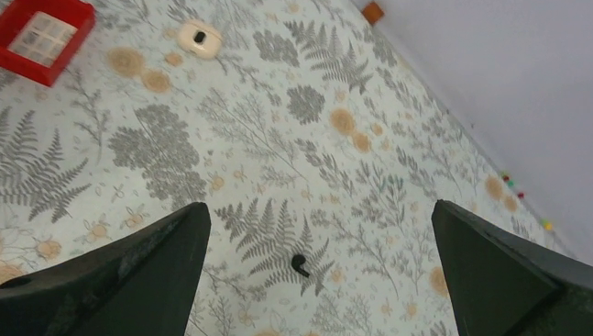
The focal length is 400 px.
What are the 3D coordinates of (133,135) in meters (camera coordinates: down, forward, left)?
(-0.036, 0.452, 0.180)

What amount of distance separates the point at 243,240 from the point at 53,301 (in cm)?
39.6

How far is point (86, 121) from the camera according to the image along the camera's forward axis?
0.44 metres

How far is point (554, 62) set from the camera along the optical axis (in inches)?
20.33

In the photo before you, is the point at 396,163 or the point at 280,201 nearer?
the point at 280,201

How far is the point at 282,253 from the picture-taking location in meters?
0.47

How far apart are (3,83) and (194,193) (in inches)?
8.70

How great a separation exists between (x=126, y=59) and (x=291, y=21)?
24.0 centimetres

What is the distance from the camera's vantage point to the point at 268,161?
50.3cm

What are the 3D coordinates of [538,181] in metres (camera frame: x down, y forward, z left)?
(0.023, 0.646, -0.413)

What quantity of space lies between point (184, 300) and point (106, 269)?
0.143ft

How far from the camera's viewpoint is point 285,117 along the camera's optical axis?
0.53 m

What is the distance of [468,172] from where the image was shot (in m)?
0.63

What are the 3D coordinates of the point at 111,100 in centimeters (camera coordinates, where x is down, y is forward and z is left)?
(-7.6, 45.5, 20.6)

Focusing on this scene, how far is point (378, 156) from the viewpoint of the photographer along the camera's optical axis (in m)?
0.57

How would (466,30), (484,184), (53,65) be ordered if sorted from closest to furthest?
(53,65) → (466,30) → (484,184)

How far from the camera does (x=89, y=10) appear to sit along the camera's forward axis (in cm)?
44.7

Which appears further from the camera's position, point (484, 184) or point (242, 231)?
point (484, 184)

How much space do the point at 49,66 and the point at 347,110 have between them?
0.36 m

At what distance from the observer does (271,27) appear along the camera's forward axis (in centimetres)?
57.2

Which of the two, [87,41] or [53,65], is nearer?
[53,65]

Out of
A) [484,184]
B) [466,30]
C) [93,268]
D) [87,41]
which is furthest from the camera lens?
[484,184]

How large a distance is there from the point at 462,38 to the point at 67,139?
54.2cm
